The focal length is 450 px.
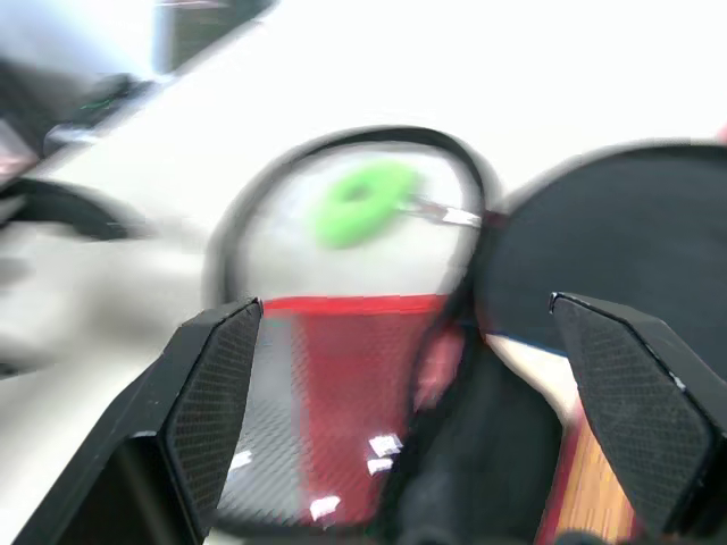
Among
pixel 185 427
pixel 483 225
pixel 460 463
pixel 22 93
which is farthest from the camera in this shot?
pixel 22 93

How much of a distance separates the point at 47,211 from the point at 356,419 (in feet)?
0.613

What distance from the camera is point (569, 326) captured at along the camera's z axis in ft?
0.323

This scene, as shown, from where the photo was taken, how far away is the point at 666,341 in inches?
2.87

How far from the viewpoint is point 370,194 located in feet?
0.996

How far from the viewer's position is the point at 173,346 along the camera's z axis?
73 mm

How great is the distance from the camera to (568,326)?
0.099m

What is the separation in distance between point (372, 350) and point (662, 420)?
0.539 ft

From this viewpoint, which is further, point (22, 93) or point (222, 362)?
point (22, 93)

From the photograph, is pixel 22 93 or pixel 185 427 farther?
pixel 22 93

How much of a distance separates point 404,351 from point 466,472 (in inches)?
2.45

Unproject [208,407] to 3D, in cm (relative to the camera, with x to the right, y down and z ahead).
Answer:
(-2.4, 2.2, 7.1)

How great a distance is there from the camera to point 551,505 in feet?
0.535

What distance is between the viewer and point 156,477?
2.38 inches

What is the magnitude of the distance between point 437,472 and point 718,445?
0.133 m

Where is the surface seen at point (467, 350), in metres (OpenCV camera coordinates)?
(0.051, 0.036, 0.206)

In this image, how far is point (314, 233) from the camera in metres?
0.299

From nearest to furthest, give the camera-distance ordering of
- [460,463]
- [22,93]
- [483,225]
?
[460,463]
[483,225]
[22,93]

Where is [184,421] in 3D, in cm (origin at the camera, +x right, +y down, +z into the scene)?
(-2.5, 2.1, 6.3)

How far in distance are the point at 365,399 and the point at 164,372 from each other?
15.5cm

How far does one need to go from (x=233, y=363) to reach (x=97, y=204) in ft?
0.617

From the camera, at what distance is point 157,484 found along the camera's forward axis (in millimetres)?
61

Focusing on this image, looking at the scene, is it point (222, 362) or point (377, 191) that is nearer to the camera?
point (222, 362)
